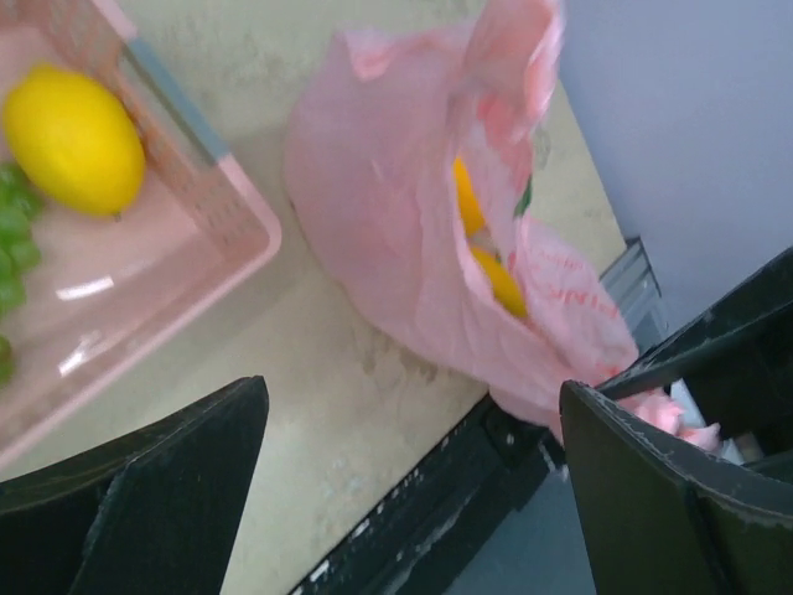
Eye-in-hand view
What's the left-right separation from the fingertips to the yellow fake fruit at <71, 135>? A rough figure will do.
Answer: left 20 cm
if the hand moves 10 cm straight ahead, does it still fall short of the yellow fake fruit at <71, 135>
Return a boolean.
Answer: true
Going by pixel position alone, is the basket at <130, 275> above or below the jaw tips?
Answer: above
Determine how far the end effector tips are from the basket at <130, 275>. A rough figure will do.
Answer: around 29 cm
